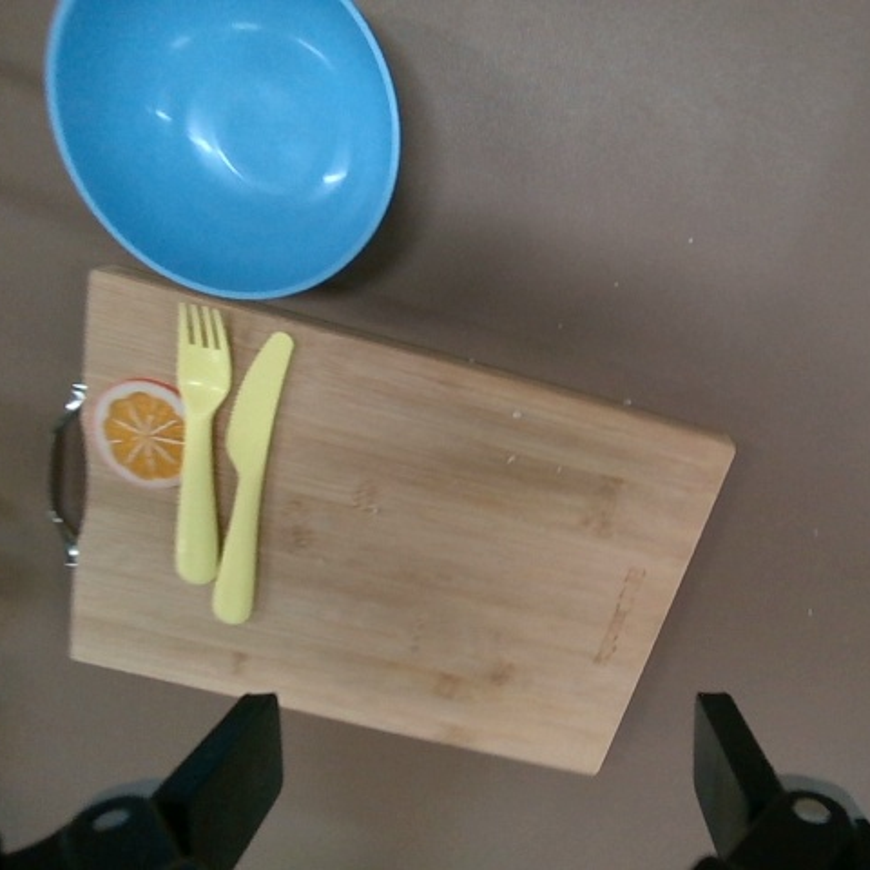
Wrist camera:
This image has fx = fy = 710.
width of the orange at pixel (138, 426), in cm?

I'd say 4.7cm.

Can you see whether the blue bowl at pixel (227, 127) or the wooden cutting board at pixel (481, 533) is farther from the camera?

The more distant is the wooden cutting board.

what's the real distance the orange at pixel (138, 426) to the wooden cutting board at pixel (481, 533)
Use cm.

Around 18.4cm.

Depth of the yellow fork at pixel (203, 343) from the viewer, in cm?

34.0cm from the camera.

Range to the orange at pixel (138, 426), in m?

0.356m, roughly.

